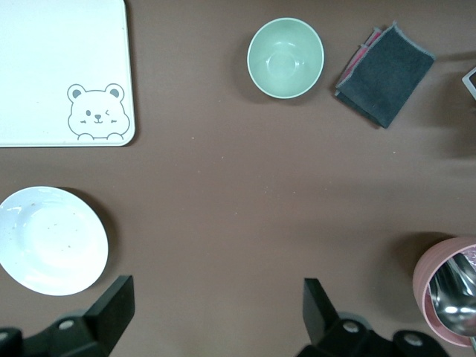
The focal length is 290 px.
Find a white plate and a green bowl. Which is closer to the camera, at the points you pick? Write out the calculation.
White plate: pixel (53, 239), depth ≈ 57.6 cm
Green bowl: pixel (286, 50), depth ≈ 48.3 cm
Depths: 48.3 < 57.6
Answer: green bowl
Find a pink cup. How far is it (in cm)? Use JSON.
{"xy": [435, 256], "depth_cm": 49.5}
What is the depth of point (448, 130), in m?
0.516
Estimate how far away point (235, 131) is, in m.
0.527
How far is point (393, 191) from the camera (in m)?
0.542
